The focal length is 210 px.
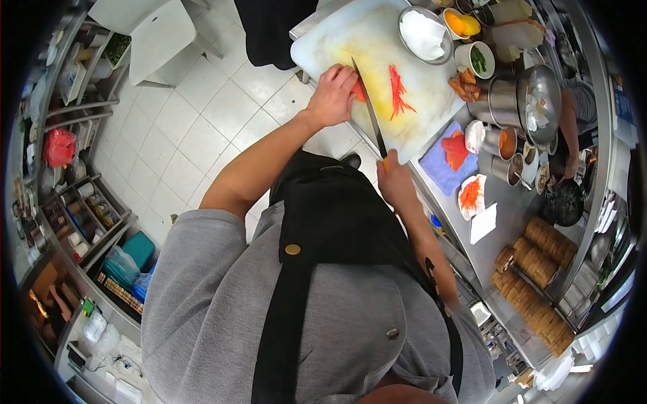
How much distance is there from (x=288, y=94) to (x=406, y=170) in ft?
3.275

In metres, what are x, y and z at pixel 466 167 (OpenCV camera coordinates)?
(0.442, -0.090, 0.537)

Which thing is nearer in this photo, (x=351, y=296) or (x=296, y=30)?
(x=351, y=296)

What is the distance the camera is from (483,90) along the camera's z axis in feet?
1.253

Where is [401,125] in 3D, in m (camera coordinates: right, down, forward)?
(0.183, -0.171, 0.456)

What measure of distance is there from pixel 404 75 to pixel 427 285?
17.66 inches

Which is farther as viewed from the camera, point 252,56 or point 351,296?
point 252,56

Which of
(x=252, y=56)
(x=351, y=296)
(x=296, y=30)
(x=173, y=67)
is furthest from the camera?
(x=173, y=67)

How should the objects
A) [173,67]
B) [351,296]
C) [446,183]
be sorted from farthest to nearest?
[173,67], [446,183], [351,296]

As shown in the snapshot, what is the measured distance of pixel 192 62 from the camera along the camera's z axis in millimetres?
909

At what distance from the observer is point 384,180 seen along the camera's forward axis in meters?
0.407

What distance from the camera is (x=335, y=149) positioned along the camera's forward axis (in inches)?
51.08

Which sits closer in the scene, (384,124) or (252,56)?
(384,124)

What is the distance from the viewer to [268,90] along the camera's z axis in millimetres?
1109

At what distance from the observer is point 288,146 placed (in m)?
0.350

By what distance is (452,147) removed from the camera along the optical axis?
1.616 feet

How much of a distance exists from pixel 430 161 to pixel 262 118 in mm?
996

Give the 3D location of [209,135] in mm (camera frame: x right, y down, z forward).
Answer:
(-738, -390, 1142)

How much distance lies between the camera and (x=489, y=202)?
628mm

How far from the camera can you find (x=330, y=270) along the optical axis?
0.197 meters

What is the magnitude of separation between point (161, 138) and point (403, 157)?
1519 mm

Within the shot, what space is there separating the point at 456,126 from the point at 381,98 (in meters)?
0.249

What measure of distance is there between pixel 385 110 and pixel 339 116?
5.18 inches
